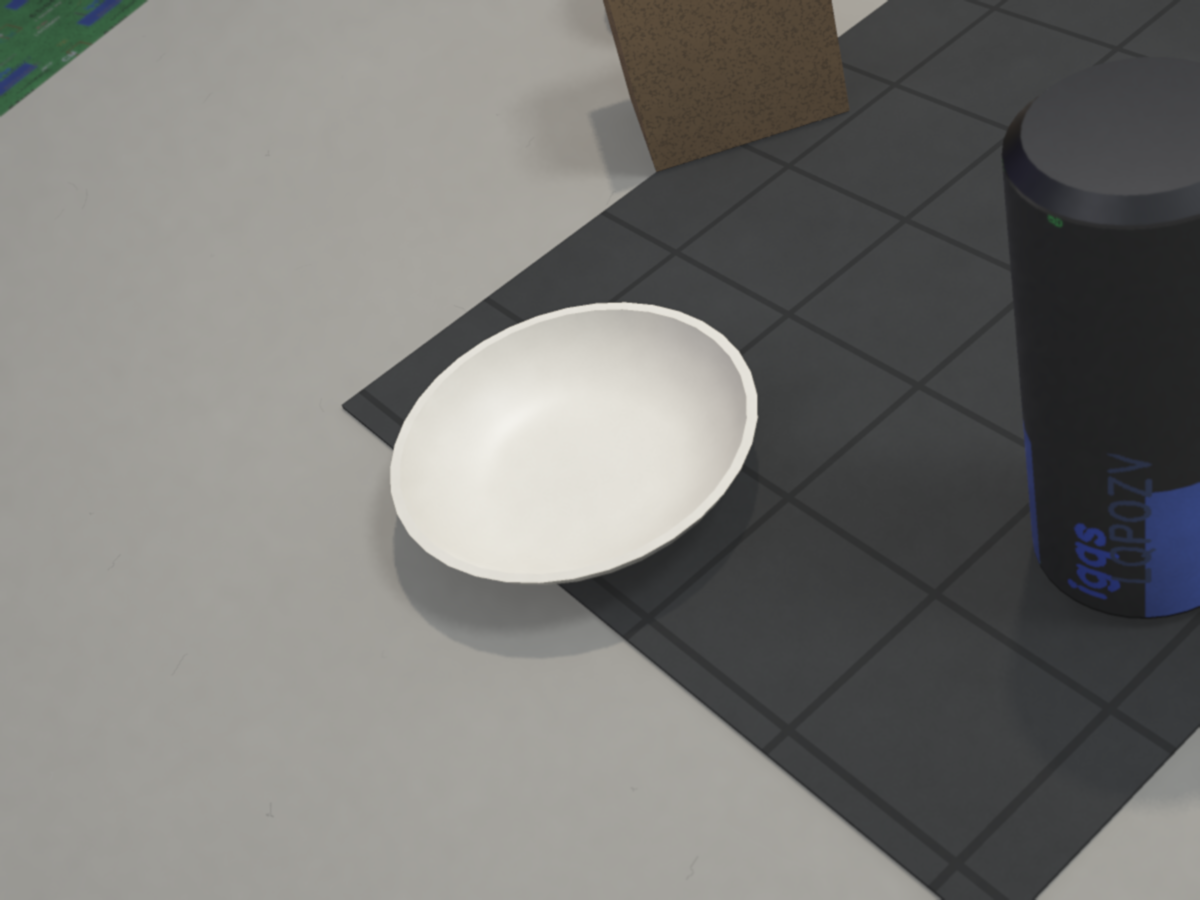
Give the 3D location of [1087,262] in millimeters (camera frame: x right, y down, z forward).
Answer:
(96, -37, 307)

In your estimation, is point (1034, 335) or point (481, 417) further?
point (481, 417)

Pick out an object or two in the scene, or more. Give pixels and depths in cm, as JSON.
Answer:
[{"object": "bowl", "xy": [574, 443], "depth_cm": 47.5}]

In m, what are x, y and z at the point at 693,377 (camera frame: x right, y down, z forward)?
(0.028, -0.022, 0.471)

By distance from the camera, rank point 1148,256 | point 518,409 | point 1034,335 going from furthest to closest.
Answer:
point 518,409, point 1034,335, point 1148,256

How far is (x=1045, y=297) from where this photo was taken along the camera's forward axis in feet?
1.059

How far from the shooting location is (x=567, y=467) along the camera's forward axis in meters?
0.469

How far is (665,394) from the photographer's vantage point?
18.76 inches

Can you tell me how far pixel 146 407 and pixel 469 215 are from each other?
13.7cm

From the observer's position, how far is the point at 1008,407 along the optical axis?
1.465 ft

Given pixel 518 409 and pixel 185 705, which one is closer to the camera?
pixel 185 705

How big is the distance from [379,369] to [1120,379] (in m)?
0.277

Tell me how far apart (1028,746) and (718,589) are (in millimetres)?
95

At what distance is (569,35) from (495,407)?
0.229 meters

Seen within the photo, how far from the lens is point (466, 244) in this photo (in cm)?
56.8

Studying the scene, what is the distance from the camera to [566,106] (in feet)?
2.012

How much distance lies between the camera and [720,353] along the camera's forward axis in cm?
46.1

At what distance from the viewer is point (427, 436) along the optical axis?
474 millimetres
